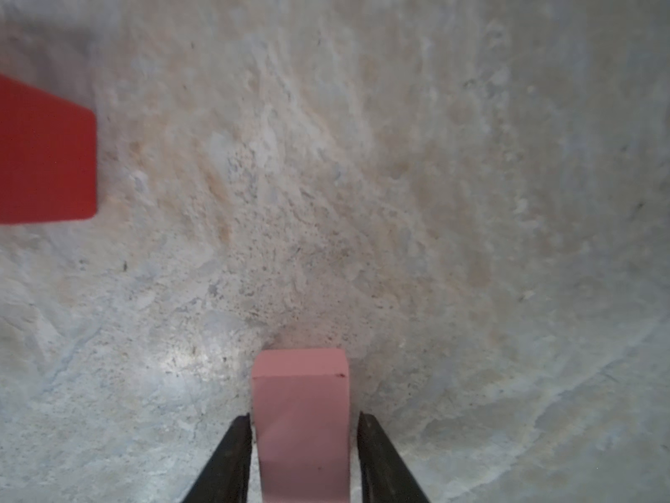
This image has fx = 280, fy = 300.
Between the point at x=98, y=472 and the point at x=63, y=60, the lens is nearest to the point at x=63, y=60.
From the lens, the pink brick at x=302, y=392 is about 7.9 cm away.
Between the point at x=98, y=224 and the point at x=630, y=381, the nearer to the camera turns out to be the point at x=98, y=224.
Taking depth into account, the pink brick at x=302, y=392 and the point at x=98, y=472 are 9.6 cm apart.
The straight-line distance between the point at x=234, y=351 and the point at x=362, y=402 is 4.9 cm.
The point at x=362, y=402 sits 9.9 cm from the camera.
